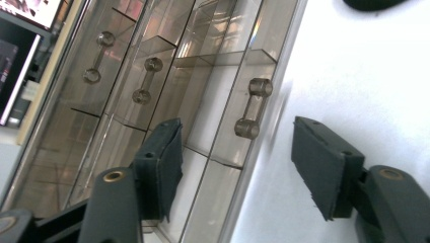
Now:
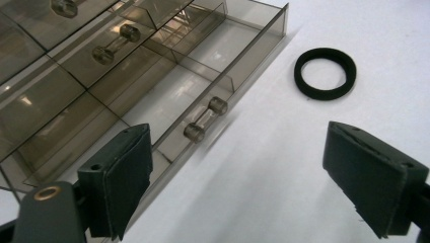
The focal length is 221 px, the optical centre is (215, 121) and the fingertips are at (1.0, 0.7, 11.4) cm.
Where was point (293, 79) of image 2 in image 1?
[346, 1]
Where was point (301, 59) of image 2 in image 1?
out of view
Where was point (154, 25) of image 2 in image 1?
[173, 45]
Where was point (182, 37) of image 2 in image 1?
[204, 37]
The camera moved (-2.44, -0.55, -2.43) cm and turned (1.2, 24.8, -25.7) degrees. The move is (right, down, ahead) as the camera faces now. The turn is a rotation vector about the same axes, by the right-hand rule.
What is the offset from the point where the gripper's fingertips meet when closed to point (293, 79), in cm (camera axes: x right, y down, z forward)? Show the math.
Match in image 1: (346, 1)
Lens distortion: small
Corrected for the turn = (346, 1) rotated by (-1.2, -24.8, 25.7) degrees = (269, 64)
Parallax in x = 269 − 293 = -24 px
Pixels from centre = 269 − 215 = 54 px
Depth = (focal length × move right − pixels from centre × move ahead) ÷ parallax = (221 × (-2.44) − 54 × (-2.43)) ÷ (-24) = (-539.24 − (-131.22)) ÷ (-24) = -408.02 ÷ (-24) = 17.0 cm
Right of the camera = (x − centre x) × depth ÷ focal length = (293 − 215) × 17.0 ÷ 221 = 6.0 cm
Down from the camera = (y − centre y) × depth ÷ focal length = (79 − 121) × 17.0 ÷ 221 = -3.2 cm
From the fingertips = (right, down, depth) − fingertips = (6.0, -3.2, 17.0) − (1.0, 0.7, 11.4) = (5.0, -3.9, 5.6) cm
Between the fingers? no
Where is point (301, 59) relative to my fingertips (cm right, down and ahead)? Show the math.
Match in image 1: out of view, so can't triangulate
Depth by eye ≈ 17.1 cm
Right of the camera = (x − centre x) × depth ÷ focal length = (301 − 215) × 17.1 ÷ 221 = 6.7 cm
Down from the camera = (y − centre y) × depth ÷ focal length = (59 − 121) × 17.1 ÷ 221 = -4.8 cm
From the fingertips = (right, down, depth) − fingertips = (6.7, -4.8, 17.1) − (1.0, 0.7, 11.4) = (5.7, -5.5, 5.7) cm
Between the fingers? no
